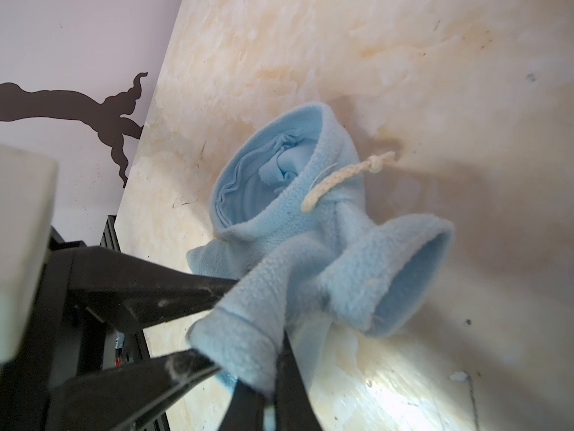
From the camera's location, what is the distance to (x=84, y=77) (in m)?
0.436

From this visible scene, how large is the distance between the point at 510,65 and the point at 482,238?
7.2 cm

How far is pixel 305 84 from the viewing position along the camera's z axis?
191mm

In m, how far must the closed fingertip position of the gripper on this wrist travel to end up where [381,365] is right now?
0.069

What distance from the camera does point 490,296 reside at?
10.7 cm

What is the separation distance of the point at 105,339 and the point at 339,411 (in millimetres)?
131

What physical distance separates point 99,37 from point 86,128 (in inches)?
6.62

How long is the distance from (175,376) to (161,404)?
2.6 centimetres

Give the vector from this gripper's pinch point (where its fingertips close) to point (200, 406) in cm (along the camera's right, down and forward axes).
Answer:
(-7.1, 11.6, 12.5)

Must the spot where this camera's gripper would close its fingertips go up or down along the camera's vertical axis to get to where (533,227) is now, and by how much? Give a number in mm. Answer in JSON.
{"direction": "up", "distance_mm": 42}

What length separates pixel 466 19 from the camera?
0.407 ft

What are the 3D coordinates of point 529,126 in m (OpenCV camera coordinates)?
(0.098, -0.034, 0.105)

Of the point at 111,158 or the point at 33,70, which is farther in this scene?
the point at 111,158

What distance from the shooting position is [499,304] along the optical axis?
0.345 ft

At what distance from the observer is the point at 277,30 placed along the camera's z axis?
22.4 centimetres

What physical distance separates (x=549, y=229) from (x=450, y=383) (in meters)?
0.069

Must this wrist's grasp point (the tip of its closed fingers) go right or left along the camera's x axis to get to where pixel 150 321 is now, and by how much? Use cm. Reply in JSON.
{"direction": "left", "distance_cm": 7.0}

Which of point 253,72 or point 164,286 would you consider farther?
point 253,72

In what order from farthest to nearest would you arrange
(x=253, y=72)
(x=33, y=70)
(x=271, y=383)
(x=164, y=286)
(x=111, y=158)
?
(x=111, y=158) → (x=33, y=70) → (x=253, y=72) → (x=164, y=286) → (x=271, y=383)

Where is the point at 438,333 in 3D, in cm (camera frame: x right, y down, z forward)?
(6.7, 4.9, 11.6)

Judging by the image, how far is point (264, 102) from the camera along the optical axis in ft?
0.726

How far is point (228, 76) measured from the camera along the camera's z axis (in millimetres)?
273

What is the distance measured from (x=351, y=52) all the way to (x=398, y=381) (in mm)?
184

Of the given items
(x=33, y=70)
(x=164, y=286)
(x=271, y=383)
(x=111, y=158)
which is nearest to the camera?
(x=271, y=383)

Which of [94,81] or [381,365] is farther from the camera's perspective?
[94,81]

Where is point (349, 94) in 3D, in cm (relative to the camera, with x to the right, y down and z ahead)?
(4.1, -7.6, 16.2)

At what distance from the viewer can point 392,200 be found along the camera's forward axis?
0.446ft
